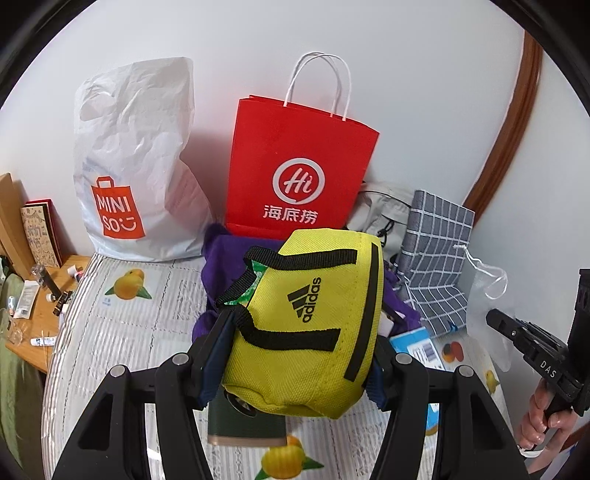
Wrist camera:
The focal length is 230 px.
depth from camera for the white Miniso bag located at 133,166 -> 0.211m
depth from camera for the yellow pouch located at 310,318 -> 0.097m
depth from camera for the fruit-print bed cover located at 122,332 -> 0.248m
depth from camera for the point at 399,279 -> 0.426m
